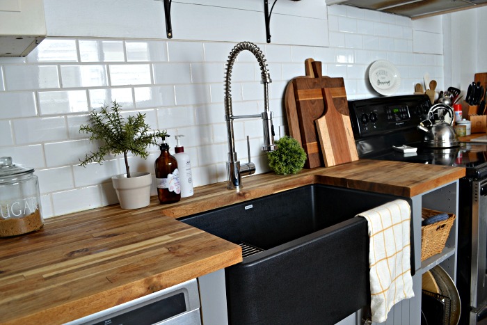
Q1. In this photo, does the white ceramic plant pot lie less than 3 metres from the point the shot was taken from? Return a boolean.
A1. true

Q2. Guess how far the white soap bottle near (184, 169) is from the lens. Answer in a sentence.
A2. The z-distance from the camera to the white soap bottle near (184, 169) is 2.15 metres.

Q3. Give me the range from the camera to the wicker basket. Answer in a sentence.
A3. The range from the camera to the wicker basket is 2.26 metres.

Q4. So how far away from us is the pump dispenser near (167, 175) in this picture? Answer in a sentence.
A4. The pump dispenser near (167, 175) appears at a camera distance of 2.06 metres.

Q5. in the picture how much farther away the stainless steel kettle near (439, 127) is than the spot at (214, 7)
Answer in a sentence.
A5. Seen from the camera, the stainless steel kettle near (439, 127) lies further off than the spot at (214, 7) by about 0.50 metres.

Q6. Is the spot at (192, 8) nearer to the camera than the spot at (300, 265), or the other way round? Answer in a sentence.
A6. Looking at the spot at (300, 265) and the spot at (192, 8), what sits nearer the lens is the spot at (300, 265).

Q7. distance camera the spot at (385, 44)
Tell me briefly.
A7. The spot at (385, 44) is at a depth of 3.16 metres.

